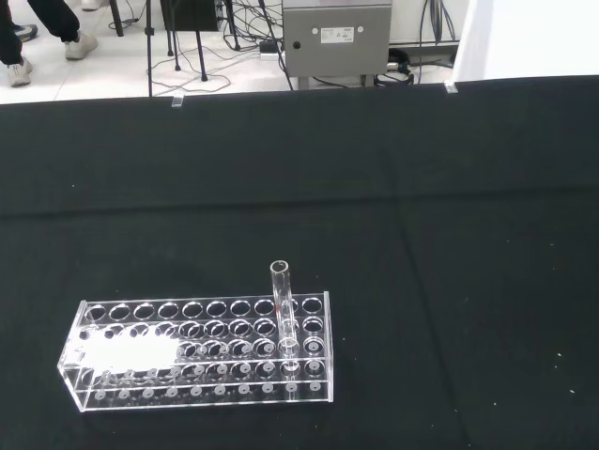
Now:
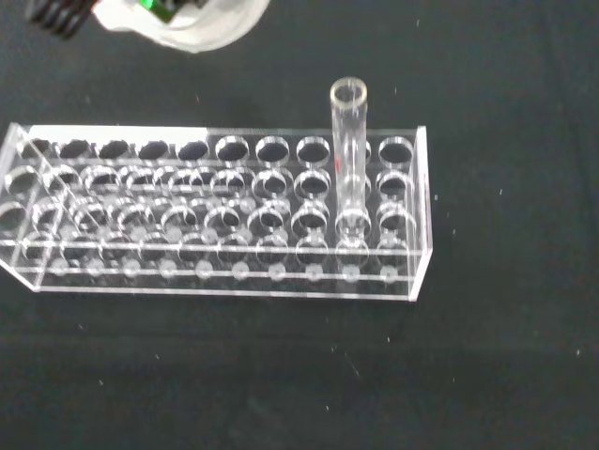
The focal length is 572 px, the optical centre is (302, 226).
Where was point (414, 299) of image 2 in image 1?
[331, 400]
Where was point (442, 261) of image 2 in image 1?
[348, 377]
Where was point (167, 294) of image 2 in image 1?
[170, 408]
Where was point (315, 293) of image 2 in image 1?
[269, 401]
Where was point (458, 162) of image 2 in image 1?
[357, 318]
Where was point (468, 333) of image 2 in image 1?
[366, 418]
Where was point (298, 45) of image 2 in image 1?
[254, 253]
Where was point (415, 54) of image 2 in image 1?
[328, 256]
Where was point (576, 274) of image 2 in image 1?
[430, 380]
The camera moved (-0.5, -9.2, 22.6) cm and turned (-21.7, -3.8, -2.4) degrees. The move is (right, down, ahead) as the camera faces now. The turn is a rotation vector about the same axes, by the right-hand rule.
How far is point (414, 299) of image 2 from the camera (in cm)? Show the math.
In image 1: (331, 400)
Lens distortion: small
Corrected for the turn = (331, 400) rotated by (21.7, 3.8, 2.4) degrees = (365, 180)
Disparity in y = 180 − 299 = -119 px
Pixels from centre = 180 − 226 = -46 px
Depth = (focal length × move down − pixels from centre × move ahead) ÷ disparity = (572 × (-9.2) − (-46) × 22.6) ÷ (-119) = (-5262.4 − (-1039.6)) ÷ (-119) = -4222.8 ÷ (-119) = 35.5 cm
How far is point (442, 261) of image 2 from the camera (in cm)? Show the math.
In image 1: (348, 377)
Lens distortion: small
Corrected for the turn = (348, 377) rotated by (21.7, 3.8, 2.4) degrees = (383, 159)
Disparity in y = 159 − 261 = -102 px
Pixels from centre = 159 − 226 = -67 px
Depth = (focal length × move down − pixels from centre × move ahead) ÷ disparity = (572 × (-9.2) − (-67) × 22.6) ÷ (-102) = (-5262.4 − (-1514.2)) ÷ (-102) = -3748.2 ÷ (-102) = 36.7 cm
